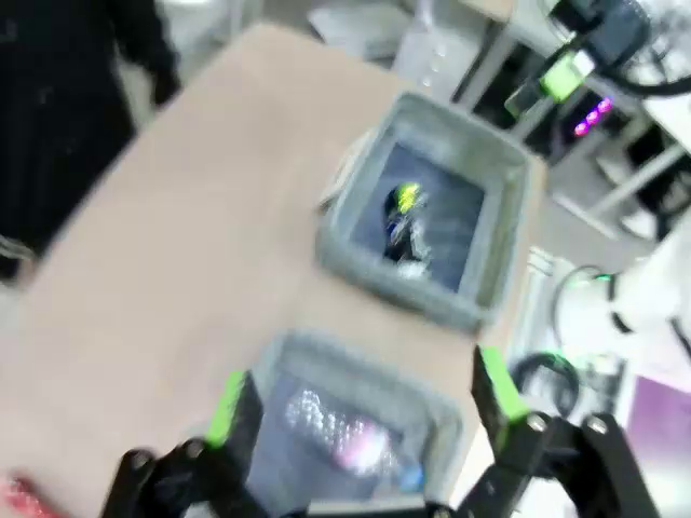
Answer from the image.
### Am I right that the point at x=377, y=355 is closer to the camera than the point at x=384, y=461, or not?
No

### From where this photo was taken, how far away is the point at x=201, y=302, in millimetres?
432

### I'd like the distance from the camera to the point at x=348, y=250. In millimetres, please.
407

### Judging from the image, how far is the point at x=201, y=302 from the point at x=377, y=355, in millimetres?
216

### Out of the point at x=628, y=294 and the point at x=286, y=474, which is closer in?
point at x=286, y=474

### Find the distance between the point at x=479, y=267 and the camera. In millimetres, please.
525

